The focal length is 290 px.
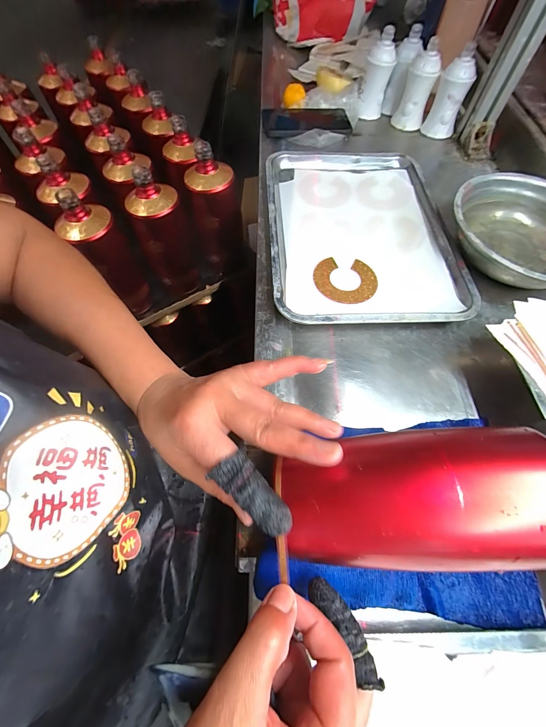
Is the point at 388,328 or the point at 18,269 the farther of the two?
the point at 388,328

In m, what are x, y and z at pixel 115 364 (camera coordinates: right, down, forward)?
(-0.136, 0.000, 0.251)

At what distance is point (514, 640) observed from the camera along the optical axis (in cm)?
21.7

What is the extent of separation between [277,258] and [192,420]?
0.882 feet

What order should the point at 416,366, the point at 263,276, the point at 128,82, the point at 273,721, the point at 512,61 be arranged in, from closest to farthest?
the point at 273,721 → the point at 416,366 → the point at 263,276 → the point at 512,61 → the point at 128,82

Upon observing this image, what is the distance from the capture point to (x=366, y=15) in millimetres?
741

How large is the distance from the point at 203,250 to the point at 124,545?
456mm

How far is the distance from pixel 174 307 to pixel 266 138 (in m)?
0.363

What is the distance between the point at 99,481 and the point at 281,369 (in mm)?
148

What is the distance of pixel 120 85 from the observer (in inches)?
22.96

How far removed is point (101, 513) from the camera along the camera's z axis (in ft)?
0.661

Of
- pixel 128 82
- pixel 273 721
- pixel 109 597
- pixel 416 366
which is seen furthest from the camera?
pixel 128 82

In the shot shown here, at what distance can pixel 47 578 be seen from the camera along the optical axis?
16.3cm

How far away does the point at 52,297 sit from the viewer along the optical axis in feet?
0.844

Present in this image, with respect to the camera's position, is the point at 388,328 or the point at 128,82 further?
the point at 128,82

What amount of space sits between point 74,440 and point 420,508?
8.67 inches

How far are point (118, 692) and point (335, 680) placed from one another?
0.199 metres

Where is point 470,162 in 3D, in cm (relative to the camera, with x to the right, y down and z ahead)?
(36.4, -37.1, 53.6)

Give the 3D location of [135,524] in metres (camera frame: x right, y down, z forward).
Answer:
(-0.104, 0.122, 0.220)

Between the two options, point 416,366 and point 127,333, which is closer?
point 127,333

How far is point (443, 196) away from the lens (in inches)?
21.68

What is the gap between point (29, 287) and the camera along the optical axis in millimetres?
256

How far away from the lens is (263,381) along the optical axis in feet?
0.737
